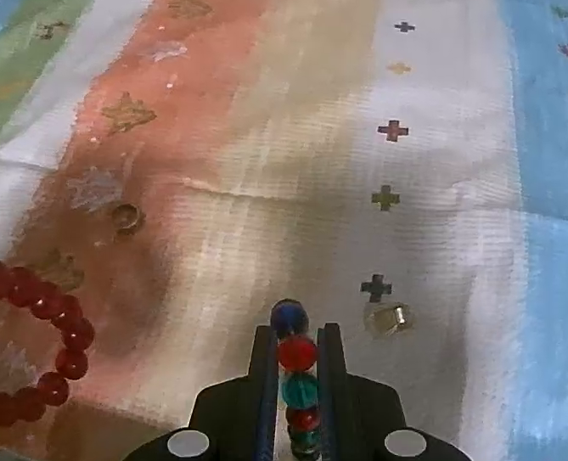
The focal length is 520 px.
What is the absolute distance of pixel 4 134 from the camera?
0.374 m

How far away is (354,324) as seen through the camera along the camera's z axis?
26.8cm

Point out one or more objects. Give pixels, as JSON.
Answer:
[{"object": "multicoloured bead bracelet", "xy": [300, 387]}]

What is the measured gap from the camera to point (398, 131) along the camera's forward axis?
0.331 m

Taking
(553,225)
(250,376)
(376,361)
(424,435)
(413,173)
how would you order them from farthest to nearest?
(413,173), (553,225), (376,361), (250,376), (424,435)

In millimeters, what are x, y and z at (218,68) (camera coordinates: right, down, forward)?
(-50, -123, 383)

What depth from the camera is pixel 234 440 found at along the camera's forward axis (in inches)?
3.24

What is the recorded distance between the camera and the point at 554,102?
330 mm

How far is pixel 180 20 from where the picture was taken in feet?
1.380

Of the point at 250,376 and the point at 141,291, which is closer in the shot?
the point at 250,376

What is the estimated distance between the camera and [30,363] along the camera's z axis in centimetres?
26.3

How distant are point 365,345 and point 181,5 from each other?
33.9 centimetres

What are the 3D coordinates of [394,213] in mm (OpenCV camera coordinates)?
(64, -10, 299)

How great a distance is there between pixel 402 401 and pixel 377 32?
0.919ft

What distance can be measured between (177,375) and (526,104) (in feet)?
0.944

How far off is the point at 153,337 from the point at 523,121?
27.3 centimetres

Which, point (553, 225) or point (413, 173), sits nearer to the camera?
point (553, 225)

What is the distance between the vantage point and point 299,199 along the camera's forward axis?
313 mm
